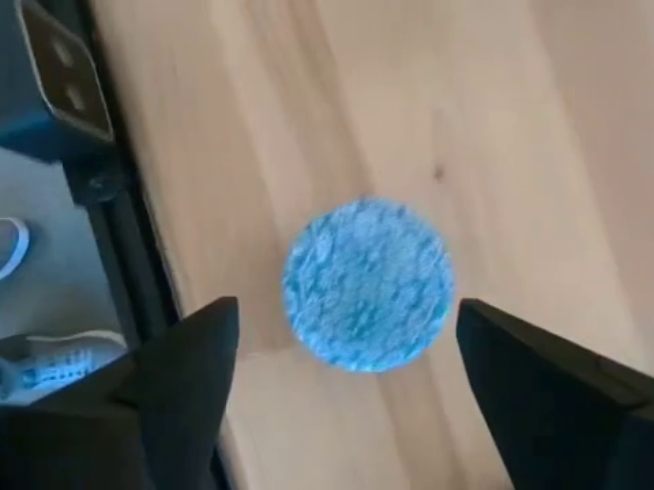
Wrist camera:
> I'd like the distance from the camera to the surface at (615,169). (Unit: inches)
Around 8.1 in.
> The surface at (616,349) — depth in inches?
Around 8.1 in.
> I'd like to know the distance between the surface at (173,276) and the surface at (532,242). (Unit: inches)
Around 6.4 in.
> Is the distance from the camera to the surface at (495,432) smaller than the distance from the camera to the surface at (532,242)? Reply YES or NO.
YES.
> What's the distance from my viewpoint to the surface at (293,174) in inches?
Around 7.9 in.
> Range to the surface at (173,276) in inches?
Around 7.8 in.
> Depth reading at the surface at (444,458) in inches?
Around 7.9 in.
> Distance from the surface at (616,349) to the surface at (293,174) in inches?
Around 6.6 in.
